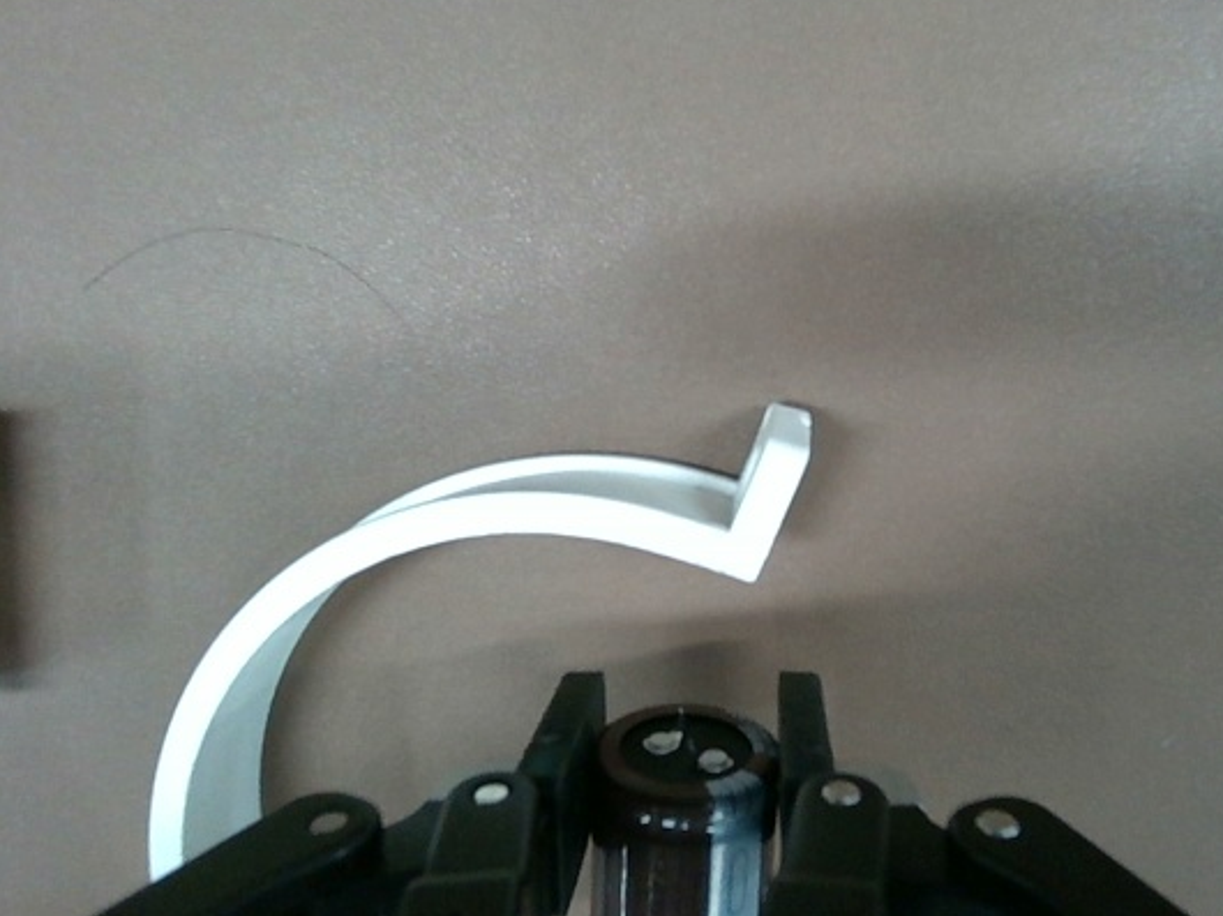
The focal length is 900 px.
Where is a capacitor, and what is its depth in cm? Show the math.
Location: (679, 827)
Edge pixels: (596, 831), (767, 840)
Apparent size = √((767 − 596)² + (840 − 831)²) = 171 px
True size ≈ 2.4 cm
Distance = focal length × true size / apparent size = 900 × 2.4 / 171 = 12.6 cm
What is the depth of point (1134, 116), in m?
0.159
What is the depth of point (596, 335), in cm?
17.0
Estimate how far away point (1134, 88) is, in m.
0.158
